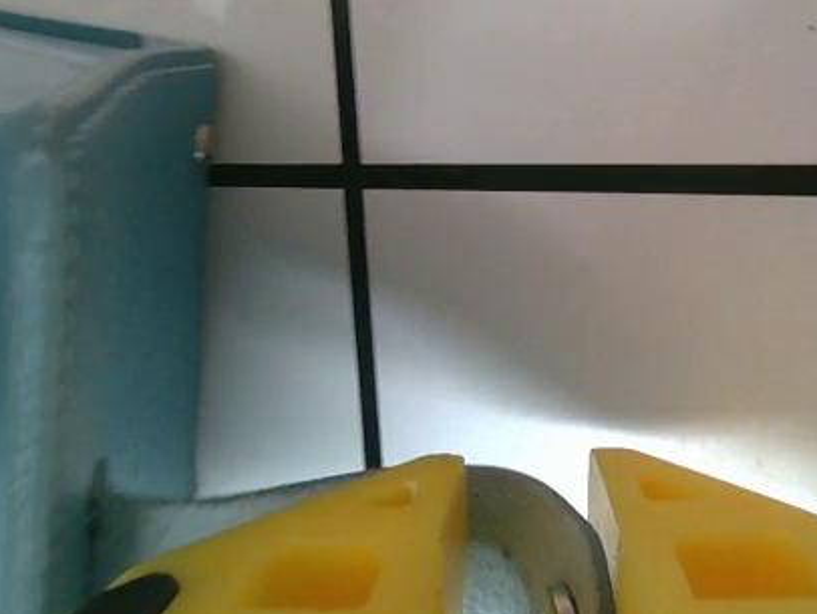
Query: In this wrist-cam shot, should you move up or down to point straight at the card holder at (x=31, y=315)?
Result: Up.
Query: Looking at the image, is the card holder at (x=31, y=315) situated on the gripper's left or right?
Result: Left.
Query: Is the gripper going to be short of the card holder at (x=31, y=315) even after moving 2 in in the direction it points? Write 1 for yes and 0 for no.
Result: 0
